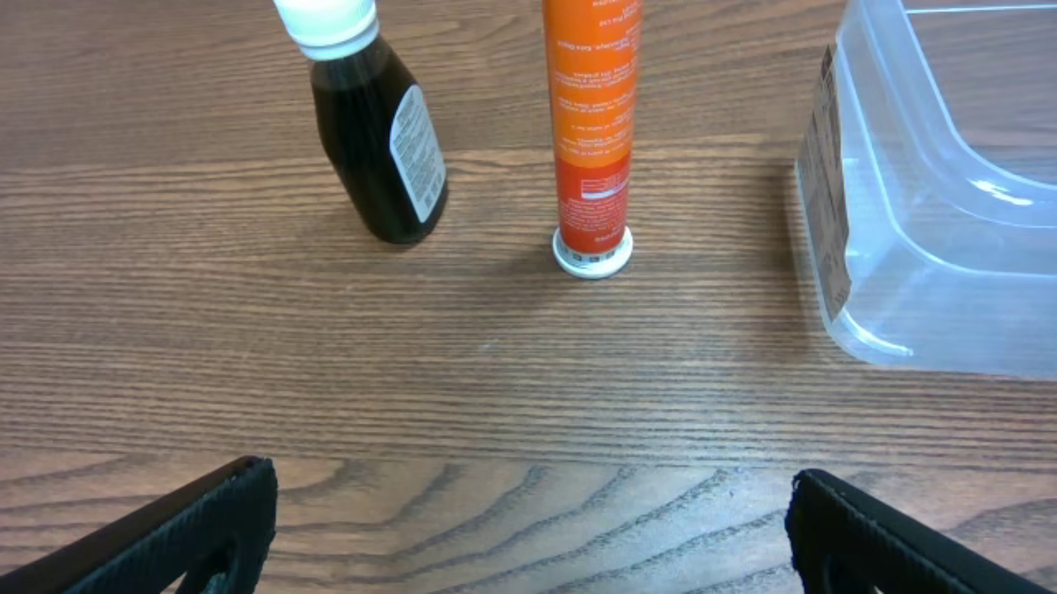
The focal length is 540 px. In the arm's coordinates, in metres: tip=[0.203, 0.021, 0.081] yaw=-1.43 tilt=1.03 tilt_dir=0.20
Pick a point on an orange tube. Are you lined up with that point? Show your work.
Orange tube: pixel (592, 27)
Where the gripper would land if lowered vertically: (552, 558)
Gap right in the picture ≈ 0.018 m
Gap up in the picture ≈ 0.110 m
Picture right, in the arm's axes = (cos(yaw), sin(yaw)) = (cos(-1.43), sin(-1.43)) = (0.140, -0.990)
Picture up, in the arm's axes = (-sin(yaw), cos(yaw)) = (0.990, 0.140)
Move = gap right × picture right + gap up × picture up = 0.018 × (0.140, -0.990) + 0.110 × (0.990, 0.140) = (0.111, -0.002) m
New position = tip + move = (0.203, 0.021) + (0.111, -0.002) = (0.314, 0.019) m
Distance to move = √(0.111² + (-0.002)²) = 0.111 m
Lined up (within 0.02 m)? 0.111 ≥ 0.02, so no
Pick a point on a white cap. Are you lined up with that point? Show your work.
White cap: pixel (324, 27)
Where the gripper would land if lowered vertically: (552, 558)
Gap right in the picture ≈ -0.065 m
Gap up in the picture ≈ 0.140 m
Picture right, in the arm's axes = (cos(yaw), sin(yaw)) = (cos(-1.43), sin(-1.43)) = (0.140, -0.990)
Picture up, in the arm's axes = (-sin(yaw), cos(yaw)) = (0.990, 0.140)
Move = gap right × picture right + gap up × picture up = -0.065 × (0.140, -0.990) + 0.140 × (0.990, 0.140) = (0.130, 0.084) m
New position = tip + move = (0.203, 0.021) + (0.130, 0.084) = (0.333, 0.105) m
Distance to move = √(0.130² + 0.084²) = 0.155 m
Lined up (within 0.02 m)? 0.155 ≥ 0.02, so no
